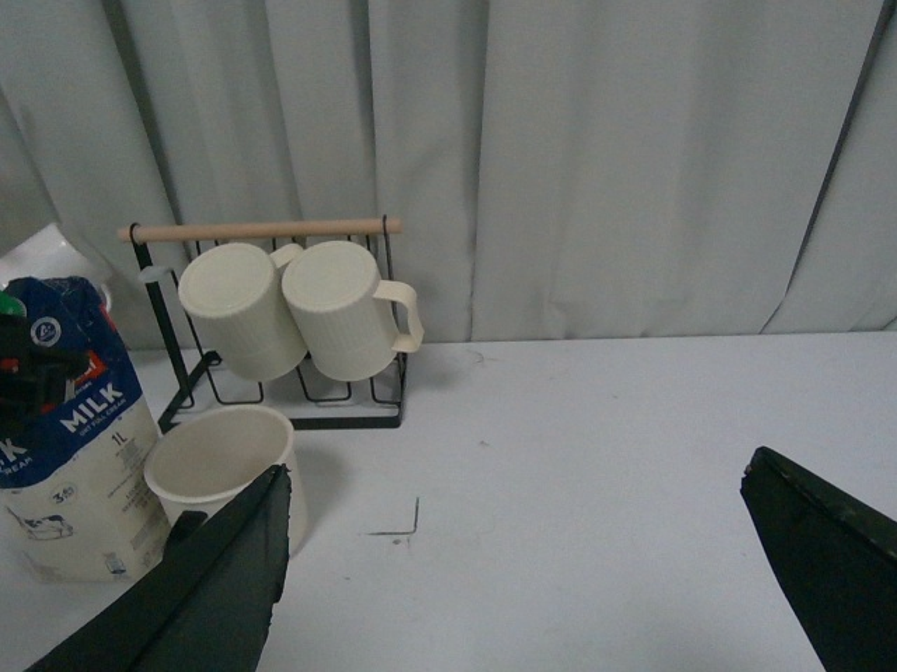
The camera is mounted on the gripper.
Relative to the gripper, the cup near (x=229, y=290) is on the left.
The axial distance from the jaws to the cup near (x=229, y=290) is 308 millimetres.
